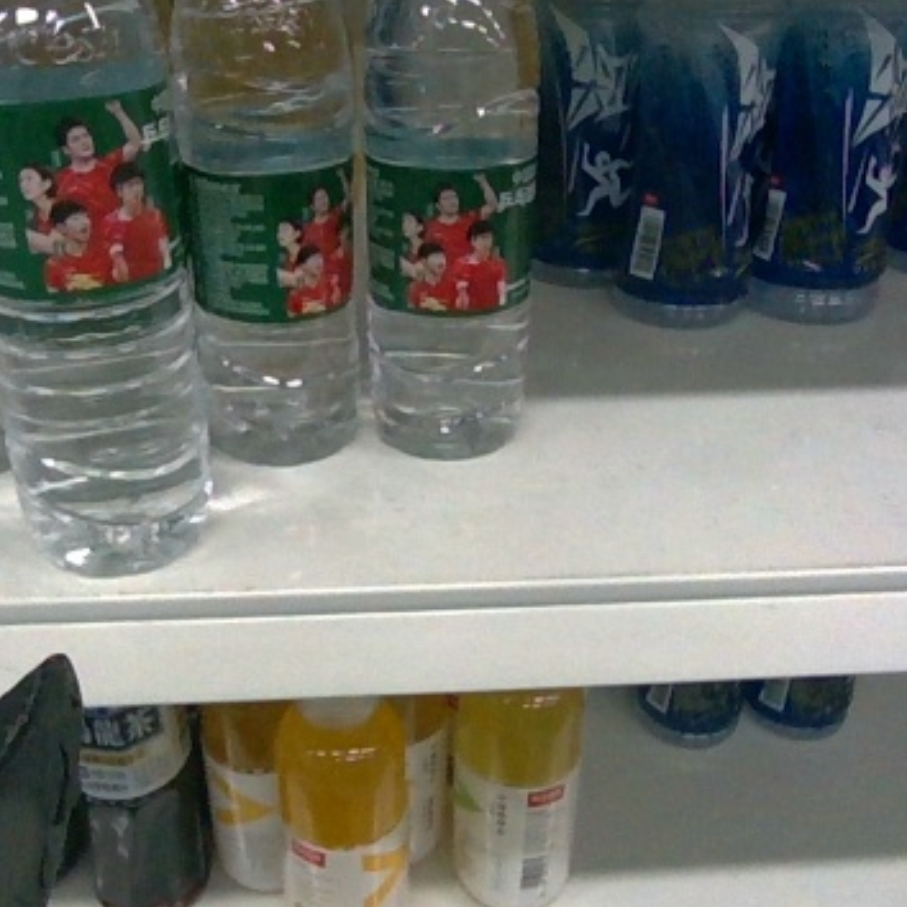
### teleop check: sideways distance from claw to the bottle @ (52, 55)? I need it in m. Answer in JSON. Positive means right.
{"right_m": -0.103}

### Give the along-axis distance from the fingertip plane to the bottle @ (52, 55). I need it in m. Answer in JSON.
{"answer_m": 0.200}

